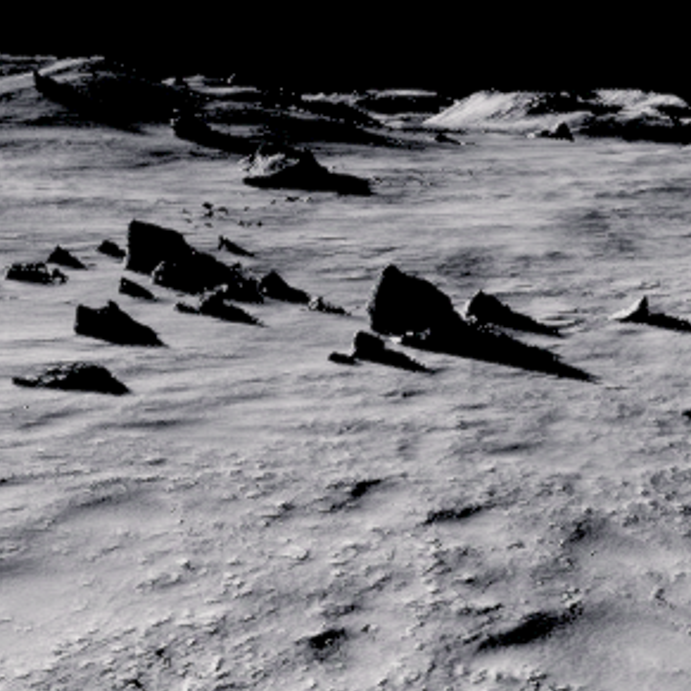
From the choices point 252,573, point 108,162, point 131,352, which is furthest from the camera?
point 108,162

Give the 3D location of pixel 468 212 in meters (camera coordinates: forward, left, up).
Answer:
(41.81, -6.74, 6.71)

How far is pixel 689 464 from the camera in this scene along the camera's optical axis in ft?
26.9

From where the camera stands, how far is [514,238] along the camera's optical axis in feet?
106

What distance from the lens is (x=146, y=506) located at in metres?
6.75

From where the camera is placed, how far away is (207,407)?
10232 mm

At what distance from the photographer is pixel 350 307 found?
18935mm

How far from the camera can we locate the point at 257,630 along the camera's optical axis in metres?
4.64

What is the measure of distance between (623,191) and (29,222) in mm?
37448

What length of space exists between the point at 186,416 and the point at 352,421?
1.98 m

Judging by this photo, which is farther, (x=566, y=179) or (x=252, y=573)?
(x=566, y=179)

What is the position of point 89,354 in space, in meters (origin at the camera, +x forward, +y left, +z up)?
(13.58, 4.02, -0.31)

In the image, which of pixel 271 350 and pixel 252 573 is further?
pixel 271 350

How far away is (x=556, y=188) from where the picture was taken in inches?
2160

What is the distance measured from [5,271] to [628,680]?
2109 cm

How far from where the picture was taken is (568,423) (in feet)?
32.0

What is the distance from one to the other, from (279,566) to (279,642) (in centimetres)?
109

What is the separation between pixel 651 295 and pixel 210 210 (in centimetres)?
2181

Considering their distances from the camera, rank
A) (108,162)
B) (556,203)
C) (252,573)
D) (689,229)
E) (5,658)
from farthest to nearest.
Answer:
(108,162) → (556,203) → (689,229) → (252,573) → (5,658)

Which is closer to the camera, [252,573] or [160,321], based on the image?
[252,573]

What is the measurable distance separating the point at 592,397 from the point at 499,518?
542 cm

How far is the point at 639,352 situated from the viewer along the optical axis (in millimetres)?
14674

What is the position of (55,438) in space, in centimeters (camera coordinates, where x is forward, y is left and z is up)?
(873, 298, -107)
